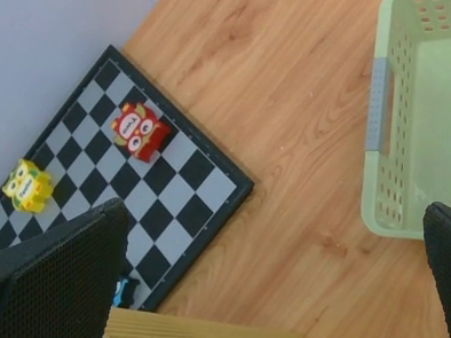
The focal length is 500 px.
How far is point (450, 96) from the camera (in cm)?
45.1
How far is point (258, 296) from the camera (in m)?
0.479
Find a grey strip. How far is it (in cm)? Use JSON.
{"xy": [380, 65], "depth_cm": 39.8}
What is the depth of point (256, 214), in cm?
50.7
